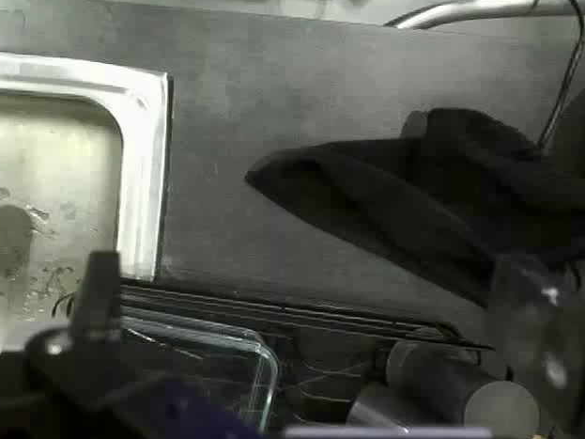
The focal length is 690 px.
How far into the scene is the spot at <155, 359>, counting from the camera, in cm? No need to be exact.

66

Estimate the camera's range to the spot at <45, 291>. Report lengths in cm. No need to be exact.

79

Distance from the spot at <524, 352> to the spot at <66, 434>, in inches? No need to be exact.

4

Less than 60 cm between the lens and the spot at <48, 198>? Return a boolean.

false

